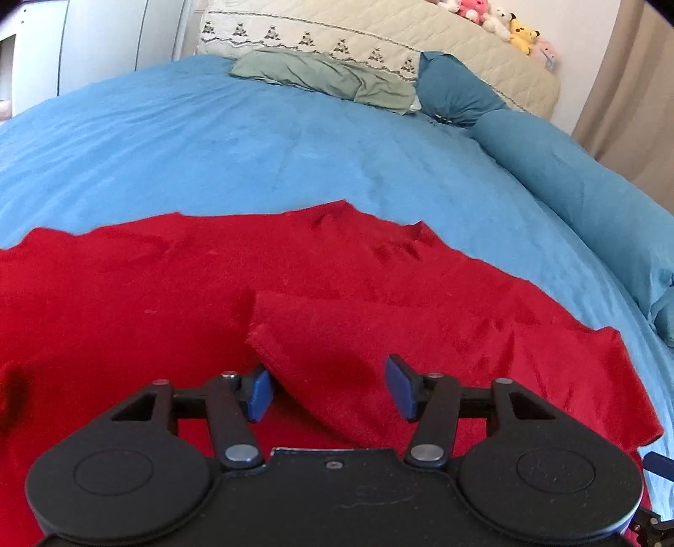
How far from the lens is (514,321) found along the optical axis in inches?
8.90

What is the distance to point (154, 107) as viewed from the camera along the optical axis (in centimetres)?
40.6

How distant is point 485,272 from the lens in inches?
10.87

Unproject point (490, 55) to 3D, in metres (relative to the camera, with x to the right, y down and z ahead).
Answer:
(0.742, -1.139, 1.017)

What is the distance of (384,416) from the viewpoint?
0.464 feet

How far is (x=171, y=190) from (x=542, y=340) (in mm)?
349

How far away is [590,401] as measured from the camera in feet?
0.594

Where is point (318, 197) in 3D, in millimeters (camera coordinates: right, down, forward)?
(-17, -97, 301)

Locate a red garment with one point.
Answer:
(379, 294)

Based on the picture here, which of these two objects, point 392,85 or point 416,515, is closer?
point 416,515

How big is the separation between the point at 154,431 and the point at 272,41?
149.2 cm

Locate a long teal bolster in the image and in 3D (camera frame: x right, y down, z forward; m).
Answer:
(590, 185), at (0.549, -0.234, 0.471)

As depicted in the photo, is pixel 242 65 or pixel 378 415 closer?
pixel 378 415

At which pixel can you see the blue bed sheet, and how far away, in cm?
[252,139], 38.0 cm

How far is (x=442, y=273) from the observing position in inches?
9.96

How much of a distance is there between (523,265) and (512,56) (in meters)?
1.465

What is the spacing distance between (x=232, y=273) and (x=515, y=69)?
1.689 metres

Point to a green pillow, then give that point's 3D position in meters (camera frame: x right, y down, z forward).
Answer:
(324, 78), at (-0.034, -0.709, 0.844)

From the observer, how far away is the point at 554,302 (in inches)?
10.85

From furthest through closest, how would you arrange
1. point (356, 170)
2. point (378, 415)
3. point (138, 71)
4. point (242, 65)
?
point (242, 65)
point (138, 71)
point (356, 170)
point (378, 415)

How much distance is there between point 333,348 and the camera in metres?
0.151

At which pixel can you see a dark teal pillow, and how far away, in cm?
(455, 90), 102.6 cm
